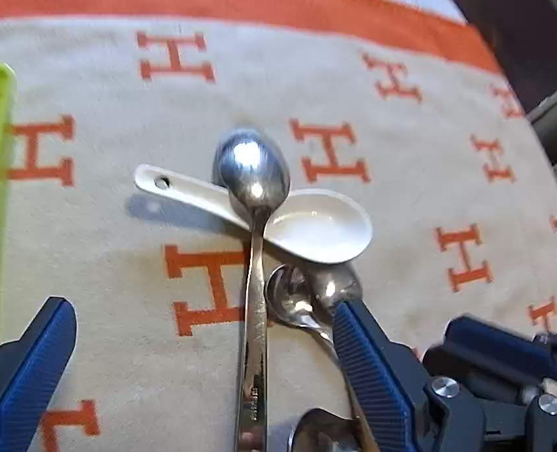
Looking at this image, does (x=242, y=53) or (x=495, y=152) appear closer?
(x=242, y=53)

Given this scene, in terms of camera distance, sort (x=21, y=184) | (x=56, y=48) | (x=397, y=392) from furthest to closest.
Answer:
(x=56, y=48) → (x=21, y=184) → (x=397, y=392)

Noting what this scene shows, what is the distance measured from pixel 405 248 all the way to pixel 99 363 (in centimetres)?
18.4

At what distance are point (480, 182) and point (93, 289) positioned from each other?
287mm

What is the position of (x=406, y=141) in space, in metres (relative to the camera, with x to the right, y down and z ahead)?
(0.095, -0.060, 0.279)

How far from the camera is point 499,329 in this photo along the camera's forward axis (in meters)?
0.161

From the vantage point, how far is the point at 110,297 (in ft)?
0.560

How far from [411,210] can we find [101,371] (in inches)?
8.08

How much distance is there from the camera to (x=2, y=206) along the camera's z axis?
157 mm

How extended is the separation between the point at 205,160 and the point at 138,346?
10.4cm

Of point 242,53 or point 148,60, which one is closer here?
point 148,60

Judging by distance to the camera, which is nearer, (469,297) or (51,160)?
(51,160)

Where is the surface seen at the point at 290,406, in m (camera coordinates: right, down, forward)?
(0.009, 0.088, 0.183)

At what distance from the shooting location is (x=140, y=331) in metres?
0.171

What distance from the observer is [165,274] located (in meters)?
0.184

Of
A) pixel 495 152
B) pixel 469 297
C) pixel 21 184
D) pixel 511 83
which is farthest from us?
pixel 511 83

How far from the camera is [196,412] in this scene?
0.546 feet

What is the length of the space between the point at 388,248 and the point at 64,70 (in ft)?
0.730

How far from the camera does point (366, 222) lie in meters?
0.214

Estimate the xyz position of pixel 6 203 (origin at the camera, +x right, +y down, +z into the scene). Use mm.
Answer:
(-133, -10, 165)

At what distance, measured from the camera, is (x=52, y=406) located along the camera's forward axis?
143 millimetres

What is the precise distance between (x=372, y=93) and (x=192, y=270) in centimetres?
19.1

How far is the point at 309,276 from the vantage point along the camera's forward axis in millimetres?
205
